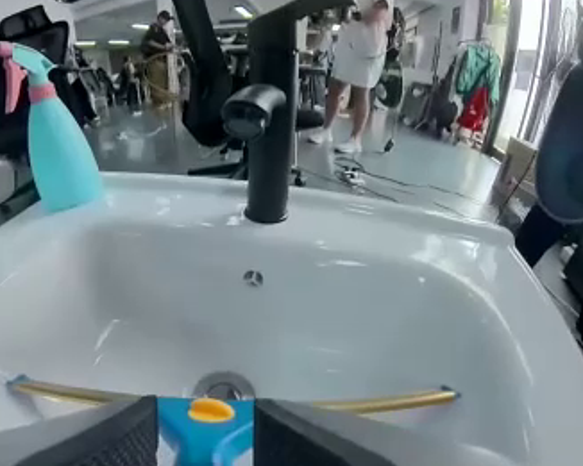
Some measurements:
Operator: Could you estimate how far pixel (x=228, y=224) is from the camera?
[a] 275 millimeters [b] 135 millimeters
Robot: [a]
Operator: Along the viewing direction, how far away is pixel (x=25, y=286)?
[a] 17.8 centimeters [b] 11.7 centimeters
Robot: [a]
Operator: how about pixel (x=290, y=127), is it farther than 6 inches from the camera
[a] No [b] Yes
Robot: [b]
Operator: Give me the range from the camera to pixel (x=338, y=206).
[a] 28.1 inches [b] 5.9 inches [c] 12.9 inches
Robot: [c]
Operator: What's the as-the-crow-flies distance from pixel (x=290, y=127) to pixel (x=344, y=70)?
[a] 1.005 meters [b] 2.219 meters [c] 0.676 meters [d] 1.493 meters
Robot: [b]
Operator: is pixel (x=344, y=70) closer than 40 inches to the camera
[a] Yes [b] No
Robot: [b]
